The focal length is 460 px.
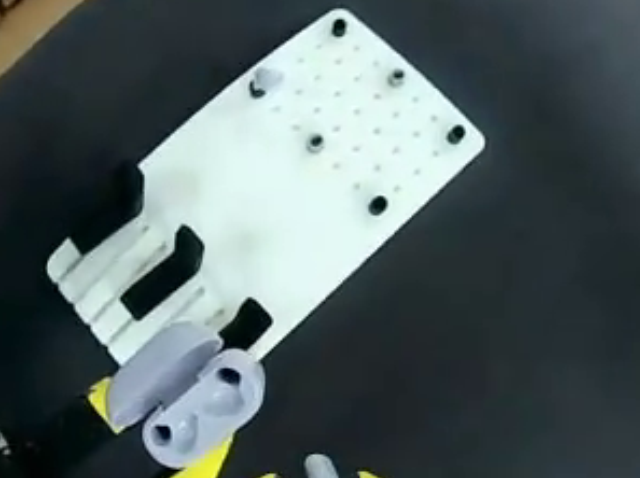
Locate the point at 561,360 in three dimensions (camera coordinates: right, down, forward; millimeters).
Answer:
(181, 86, 298)

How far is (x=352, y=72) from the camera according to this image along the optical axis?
323 mm

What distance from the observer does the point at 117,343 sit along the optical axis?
0.282 m

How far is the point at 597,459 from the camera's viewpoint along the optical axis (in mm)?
286

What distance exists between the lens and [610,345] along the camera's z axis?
302 mm

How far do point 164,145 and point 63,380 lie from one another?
18.5 cm

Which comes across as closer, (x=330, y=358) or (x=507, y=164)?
(x=330, y=358)

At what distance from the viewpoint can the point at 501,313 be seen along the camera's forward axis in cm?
30.3

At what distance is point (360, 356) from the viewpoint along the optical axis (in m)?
0.294

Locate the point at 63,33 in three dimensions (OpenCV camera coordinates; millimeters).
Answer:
(-226, -194, 333)

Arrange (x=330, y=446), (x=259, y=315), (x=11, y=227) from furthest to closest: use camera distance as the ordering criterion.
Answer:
1. (x=11, y=227)
2. (x=330, y=446)
3. (x=259, y=315)

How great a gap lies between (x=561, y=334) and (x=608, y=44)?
29.1 centimetres

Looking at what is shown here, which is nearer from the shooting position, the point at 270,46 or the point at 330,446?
the point at 330,446

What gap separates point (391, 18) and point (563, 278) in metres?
0.246

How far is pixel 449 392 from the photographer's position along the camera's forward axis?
0.292 metres

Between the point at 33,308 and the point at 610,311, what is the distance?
447mm

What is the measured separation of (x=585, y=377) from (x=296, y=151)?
0.274 meters

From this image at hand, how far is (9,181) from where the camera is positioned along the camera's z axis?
0.309 meters

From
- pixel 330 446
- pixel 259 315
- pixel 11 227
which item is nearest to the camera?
pixel 259 315

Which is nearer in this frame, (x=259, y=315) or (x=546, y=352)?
(x=259, y=315)

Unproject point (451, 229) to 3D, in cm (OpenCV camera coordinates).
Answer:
(9.1, -0.8, 31.1)

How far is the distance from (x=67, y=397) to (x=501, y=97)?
399 millimetres

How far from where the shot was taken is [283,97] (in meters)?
0.317
